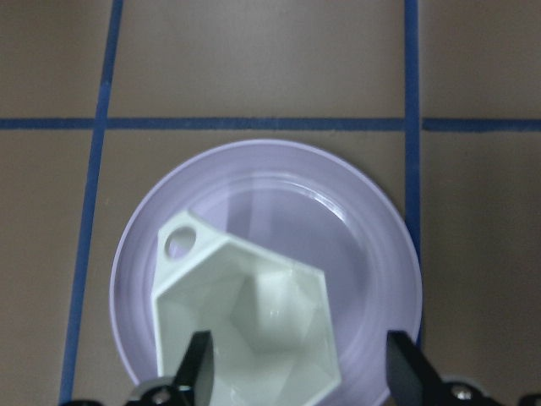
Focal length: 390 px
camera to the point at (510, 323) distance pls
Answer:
around 24.9 cm
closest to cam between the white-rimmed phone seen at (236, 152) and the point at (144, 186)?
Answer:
no white-rimmed phone visible
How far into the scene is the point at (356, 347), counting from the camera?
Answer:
around 25.2 cm
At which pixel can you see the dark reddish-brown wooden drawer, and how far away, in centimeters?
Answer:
not in view
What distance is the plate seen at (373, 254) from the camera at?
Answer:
around 25.6 cm
